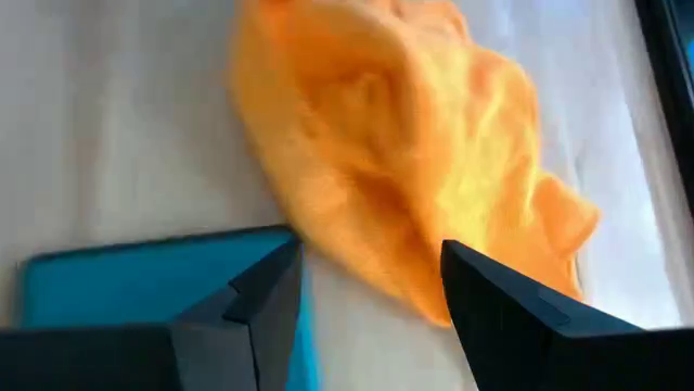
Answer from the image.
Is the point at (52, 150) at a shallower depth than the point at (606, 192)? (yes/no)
Yes
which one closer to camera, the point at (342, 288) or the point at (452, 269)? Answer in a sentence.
Of the point at (342, 288) and the point at (452, 269), the shallower in depth is the point at (452, 269).
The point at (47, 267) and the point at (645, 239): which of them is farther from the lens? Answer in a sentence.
Of the point at (47, 267) and the point at (645, 239), the one farther from the camera is the point at (645, 239).
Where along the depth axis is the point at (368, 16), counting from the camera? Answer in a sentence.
The point at (368, 16) lies at roughly 15.4cm from the camera.
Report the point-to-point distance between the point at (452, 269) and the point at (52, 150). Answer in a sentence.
Measured in 3D, the distance from the point at (452, 269) to the point at (52, 150) is 16.1cm.
